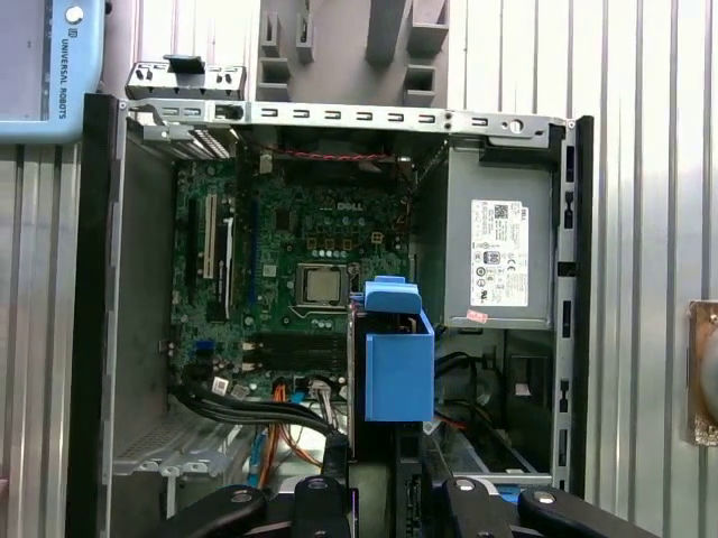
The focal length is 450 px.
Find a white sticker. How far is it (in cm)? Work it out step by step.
Location: (499, 221)
Opposite edges: (499, 305), (500, 201)
Apparent span = sqrt((500 - 499)^2 + (305 - 201)^2) = 104 px
True span: about 7.7 cm
Distance = focal length * true span / apparent span = 450 * 7.7 / 104 = 33.3 cm
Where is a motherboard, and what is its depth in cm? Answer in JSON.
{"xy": [285, 238], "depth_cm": 46.1}
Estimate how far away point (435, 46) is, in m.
0.47
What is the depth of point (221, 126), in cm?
32.2
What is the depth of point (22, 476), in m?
0.47
